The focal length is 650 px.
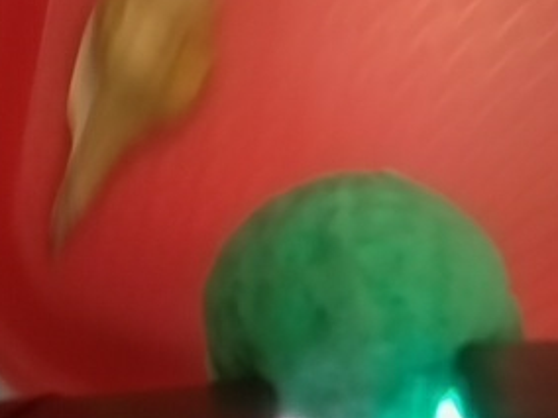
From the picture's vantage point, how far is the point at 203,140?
0.167 m

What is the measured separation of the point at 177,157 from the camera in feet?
0.552

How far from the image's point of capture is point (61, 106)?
166mm

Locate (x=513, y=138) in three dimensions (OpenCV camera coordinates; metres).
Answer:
(0.061, -0.019, 0.165)

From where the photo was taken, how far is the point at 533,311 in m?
0.172

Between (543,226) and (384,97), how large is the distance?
56 millimetres

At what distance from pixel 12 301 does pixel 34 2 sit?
73 mm

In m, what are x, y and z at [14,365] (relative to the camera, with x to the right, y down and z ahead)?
(-0.064, 0.038, 0.164)

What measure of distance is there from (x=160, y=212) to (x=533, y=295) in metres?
0.102

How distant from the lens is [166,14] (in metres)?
0.135

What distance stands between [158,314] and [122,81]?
6.5 cm

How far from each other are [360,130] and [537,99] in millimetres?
48

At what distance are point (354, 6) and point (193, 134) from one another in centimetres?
5.2

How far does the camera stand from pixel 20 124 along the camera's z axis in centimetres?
16.6

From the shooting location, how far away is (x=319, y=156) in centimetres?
16.7

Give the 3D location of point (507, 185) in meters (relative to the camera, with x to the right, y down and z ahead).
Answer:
(0.060, -0.006, 0.167)

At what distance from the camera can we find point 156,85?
0.139 m

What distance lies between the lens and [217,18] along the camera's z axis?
162 millimetres
